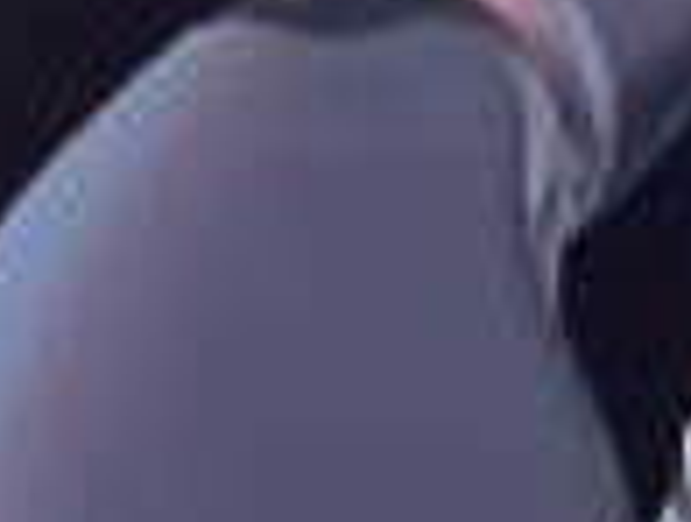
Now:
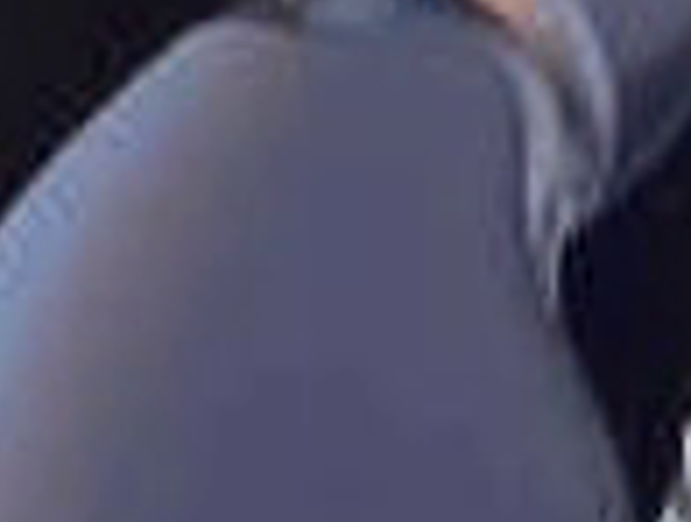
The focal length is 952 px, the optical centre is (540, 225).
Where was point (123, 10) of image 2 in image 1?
out of view
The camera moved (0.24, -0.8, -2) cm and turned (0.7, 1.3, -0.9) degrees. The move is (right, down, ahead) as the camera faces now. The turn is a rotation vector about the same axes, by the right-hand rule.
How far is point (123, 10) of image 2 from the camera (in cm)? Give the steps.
In image 1: out of view, so can't triangulate
Depth by eye ~ 99.9 cm
